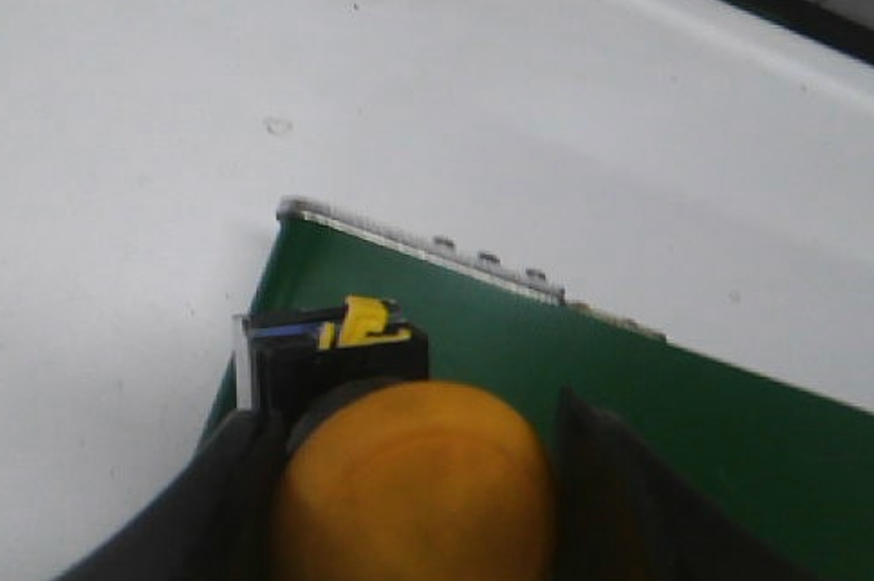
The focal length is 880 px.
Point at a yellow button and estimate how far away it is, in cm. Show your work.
Location: (416, 500)
Endpoints: (271, 532), (553, 532)
Size in the image = 553 - 271 = 282 px
Real size: about 3.7 cm
Depth = focal length * real size / size in the image = 880 * 3.7 / 282 = 11.5 cm
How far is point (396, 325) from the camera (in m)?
0.148
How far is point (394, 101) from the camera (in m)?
0.314
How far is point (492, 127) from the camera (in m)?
0.320
